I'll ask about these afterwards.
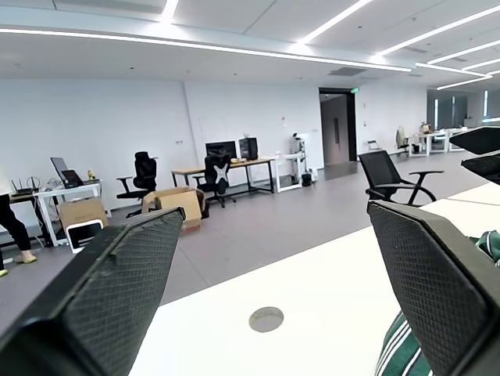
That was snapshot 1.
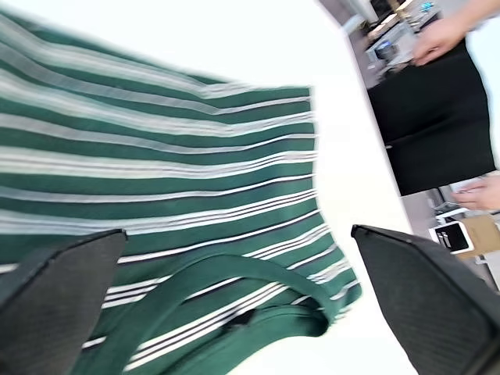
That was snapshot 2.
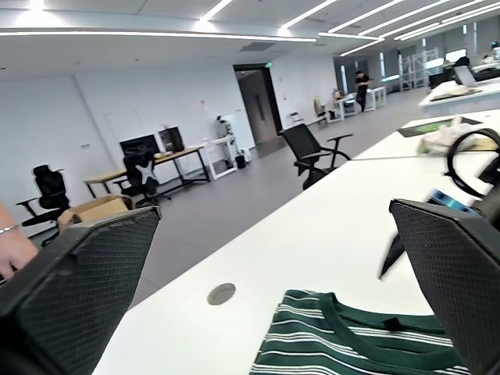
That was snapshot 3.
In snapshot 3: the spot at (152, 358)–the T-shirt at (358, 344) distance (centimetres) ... 29
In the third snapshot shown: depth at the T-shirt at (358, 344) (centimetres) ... 28
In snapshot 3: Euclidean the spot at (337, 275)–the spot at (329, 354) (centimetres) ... 15
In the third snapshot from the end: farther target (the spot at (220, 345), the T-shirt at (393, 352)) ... spot at (220, 345)
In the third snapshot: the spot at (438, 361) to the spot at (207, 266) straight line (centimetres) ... 43
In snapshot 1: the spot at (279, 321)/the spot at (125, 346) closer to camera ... spot at (125, 346)
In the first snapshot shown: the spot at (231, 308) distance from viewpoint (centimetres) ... 41
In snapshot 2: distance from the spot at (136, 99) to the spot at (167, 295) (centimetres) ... 14
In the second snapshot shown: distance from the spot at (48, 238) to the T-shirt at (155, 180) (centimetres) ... 7
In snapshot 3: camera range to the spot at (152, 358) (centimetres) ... 35
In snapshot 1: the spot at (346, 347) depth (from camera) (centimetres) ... 31
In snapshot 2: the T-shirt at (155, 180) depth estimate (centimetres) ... 17
